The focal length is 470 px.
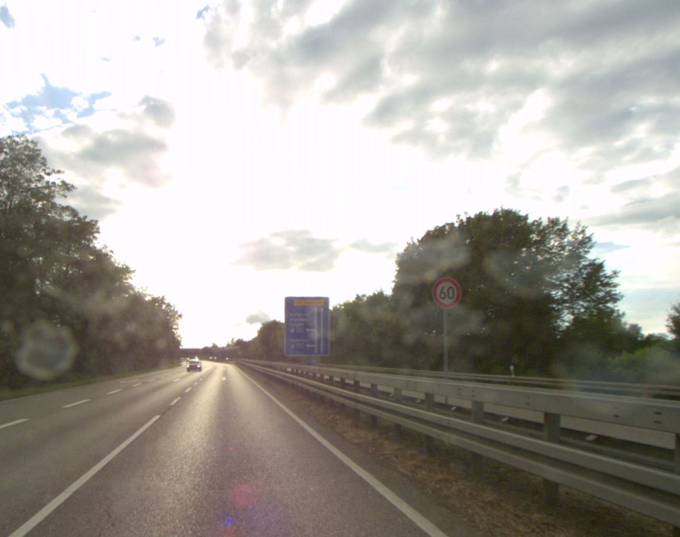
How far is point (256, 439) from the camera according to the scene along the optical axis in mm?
8762

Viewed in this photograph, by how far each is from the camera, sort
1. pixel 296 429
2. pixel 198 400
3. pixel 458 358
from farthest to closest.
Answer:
pixel 458 358, pixel 198 400, pixel 296 429

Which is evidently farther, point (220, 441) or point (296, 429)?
point (296, 429)

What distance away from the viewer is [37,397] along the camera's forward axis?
18350mm

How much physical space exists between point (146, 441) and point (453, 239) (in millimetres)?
32236

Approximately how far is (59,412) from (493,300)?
26284 mm

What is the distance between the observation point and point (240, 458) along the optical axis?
277 inches

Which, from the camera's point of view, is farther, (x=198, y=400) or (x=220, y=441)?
(x=198, y=400)

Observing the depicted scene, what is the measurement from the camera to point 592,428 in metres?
4.09

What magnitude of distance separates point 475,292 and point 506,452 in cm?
2743

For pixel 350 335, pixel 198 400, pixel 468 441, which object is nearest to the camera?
pixel 468 441

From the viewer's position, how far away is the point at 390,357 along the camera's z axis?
52209 mm

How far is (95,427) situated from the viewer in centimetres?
980

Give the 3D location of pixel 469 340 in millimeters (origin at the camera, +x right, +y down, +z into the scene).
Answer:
(8892, 5392, 36817)

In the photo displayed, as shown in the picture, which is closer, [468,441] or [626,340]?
[468,441]

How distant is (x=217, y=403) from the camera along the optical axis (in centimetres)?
1548

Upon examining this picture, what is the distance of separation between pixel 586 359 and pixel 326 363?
1620 inches

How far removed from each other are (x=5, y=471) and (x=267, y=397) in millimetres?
12277

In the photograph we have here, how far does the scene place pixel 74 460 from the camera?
6575mm

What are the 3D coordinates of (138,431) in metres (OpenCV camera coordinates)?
(-4.53, 3.62, 9.45)

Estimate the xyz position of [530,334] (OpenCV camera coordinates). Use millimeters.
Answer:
(10888, 4226, 31383)

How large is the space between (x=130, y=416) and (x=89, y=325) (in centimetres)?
2728

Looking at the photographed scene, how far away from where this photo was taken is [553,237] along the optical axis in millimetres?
34709
